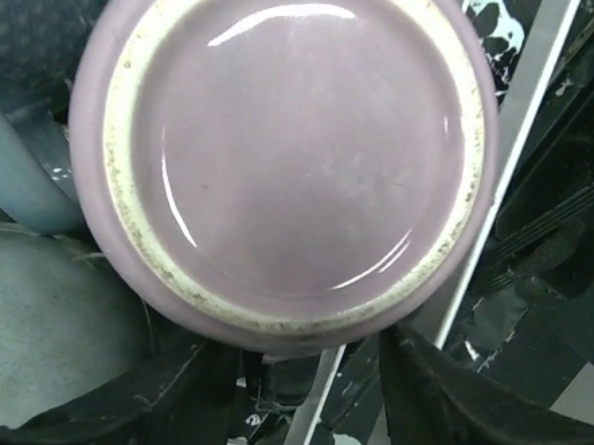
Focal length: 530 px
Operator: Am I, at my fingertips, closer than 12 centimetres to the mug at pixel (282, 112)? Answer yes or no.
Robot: yes
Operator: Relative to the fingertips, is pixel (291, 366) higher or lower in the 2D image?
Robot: lower
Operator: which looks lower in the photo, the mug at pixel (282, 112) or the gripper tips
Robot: the gripper tips
